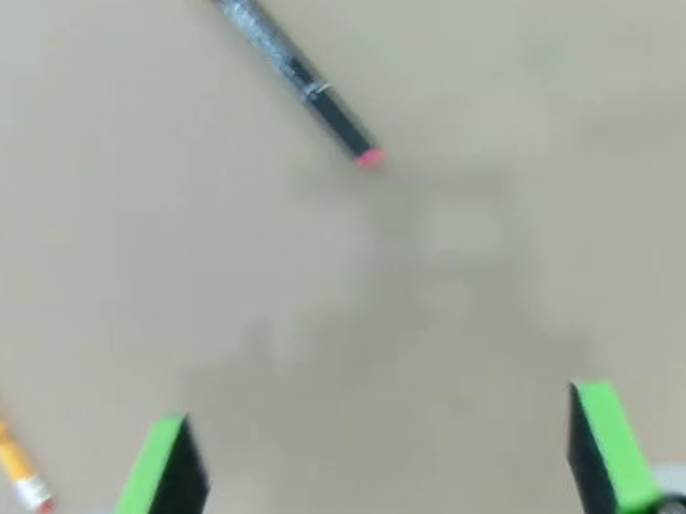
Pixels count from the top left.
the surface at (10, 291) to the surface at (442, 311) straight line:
18.5 cm
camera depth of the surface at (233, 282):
26.4 cm
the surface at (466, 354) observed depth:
25.8 cm
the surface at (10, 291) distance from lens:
27.3 cm
